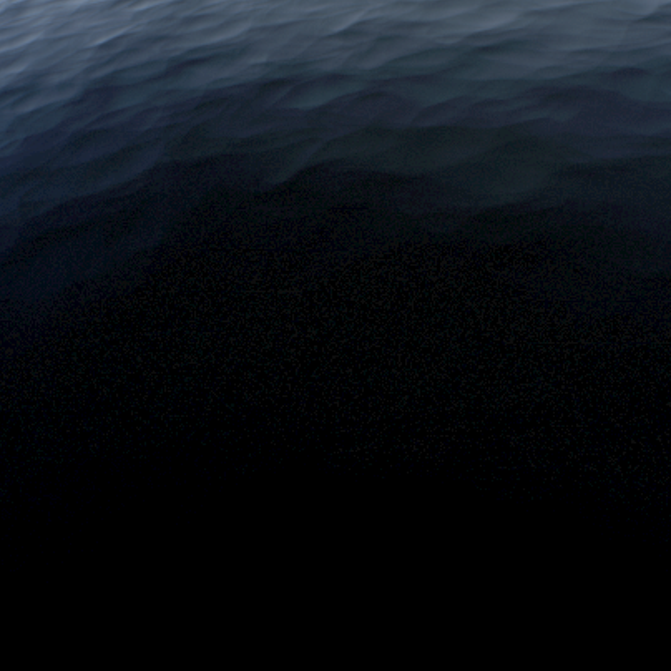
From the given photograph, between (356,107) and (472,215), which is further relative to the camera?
(356,107)

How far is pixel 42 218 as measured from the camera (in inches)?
982

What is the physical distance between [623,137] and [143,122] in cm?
2608

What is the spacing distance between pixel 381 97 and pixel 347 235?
12.9 meters

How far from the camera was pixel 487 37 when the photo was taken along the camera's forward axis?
35388mm

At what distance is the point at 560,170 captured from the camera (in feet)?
81.5

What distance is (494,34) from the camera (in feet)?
117

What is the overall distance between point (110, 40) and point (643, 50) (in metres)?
38.4

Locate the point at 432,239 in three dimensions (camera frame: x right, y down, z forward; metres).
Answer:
(3.88, -3.97, 22.12)

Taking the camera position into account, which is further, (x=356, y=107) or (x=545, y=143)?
(x=356, y=107)

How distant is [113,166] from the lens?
2783cm

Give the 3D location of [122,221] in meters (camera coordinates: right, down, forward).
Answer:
(-10.28, -5.51, 24.34)

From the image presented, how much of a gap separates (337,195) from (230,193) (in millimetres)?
5329

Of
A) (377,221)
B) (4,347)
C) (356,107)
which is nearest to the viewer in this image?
(4,347)

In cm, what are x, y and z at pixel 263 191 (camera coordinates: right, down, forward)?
(-355, -702, 2521)

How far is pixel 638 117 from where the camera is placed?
27.4m

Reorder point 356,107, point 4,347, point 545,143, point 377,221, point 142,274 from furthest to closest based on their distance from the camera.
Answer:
point 356,107 > point 545,143 > point 377,221 > point 142,274 > point 4,347

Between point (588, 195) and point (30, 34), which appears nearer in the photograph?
point (588, 195)

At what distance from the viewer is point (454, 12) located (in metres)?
39.0

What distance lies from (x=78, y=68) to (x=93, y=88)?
15.8ft

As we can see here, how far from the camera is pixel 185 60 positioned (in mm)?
37151

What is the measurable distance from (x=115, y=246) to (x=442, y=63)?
23.4 metres

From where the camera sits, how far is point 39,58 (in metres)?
40.0
